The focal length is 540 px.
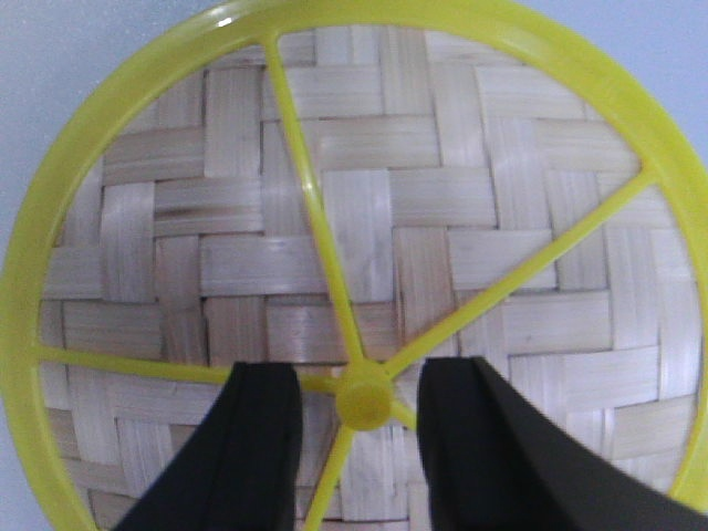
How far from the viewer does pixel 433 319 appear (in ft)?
0.46

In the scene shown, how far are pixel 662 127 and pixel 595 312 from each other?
0.182ft

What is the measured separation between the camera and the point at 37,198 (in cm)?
15.8

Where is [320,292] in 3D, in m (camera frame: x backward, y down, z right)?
(-0.141, 0.010, -0.008)

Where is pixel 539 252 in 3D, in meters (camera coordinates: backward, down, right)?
(-0.145, 0.000, 0.050)

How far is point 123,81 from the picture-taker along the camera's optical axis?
0.510 ft

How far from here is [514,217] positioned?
145mm

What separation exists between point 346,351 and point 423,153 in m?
0.06

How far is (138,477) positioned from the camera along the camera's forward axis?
0.16 m

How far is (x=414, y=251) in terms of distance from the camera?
141mm

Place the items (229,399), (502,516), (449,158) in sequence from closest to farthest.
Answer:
(502,516)
(229,399)
(449,158)

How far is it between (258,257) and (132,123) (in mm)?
55

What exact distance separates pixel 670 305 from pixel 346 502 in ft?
0.34

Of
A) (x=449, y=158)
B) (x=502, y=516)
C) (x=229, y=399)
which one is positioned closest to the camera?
(x=502, y=516)

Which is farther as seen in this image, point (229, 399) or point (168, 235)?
point (168, 235)

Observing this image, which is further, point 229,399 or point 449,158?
point 449,158

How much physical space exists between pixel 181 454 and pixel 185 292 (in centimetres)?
7.0

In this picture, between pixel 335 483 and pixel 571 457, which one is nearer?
pixel 571 457

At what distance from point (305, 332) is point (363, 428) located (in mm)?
29

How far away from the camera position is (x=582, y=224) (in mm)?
148

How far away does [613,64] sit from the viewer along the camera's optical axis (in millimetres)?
154

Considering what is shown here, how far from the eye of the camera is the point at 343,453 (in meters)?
0.14

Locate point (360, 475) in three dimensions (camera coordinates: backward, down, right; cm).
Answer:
(-14.5, 5.9, 0.3)
